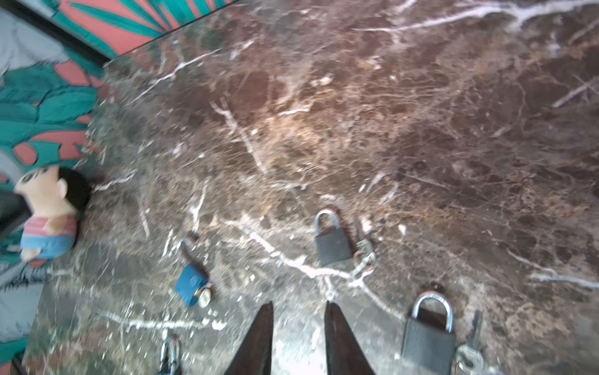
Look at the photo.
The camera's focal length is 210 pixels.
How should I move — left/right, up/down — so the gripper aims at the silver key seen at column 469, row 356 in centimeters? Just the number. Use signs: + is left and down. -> [-12.5, 7.7]
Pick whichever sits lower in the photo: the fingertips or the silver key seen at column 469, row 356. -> the silver key seen at column 469, row 356
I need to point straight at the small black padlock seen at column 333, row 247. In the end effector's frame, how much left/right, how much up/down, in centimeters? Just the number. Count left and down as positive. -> [-3.6, 4.1]
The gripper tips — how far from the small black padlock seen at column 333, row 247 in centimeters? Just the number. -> 10.6
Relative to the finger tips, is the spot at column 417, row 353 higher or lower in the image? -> lower
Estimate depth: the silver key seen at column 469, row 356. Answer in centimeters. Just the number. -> 15.1
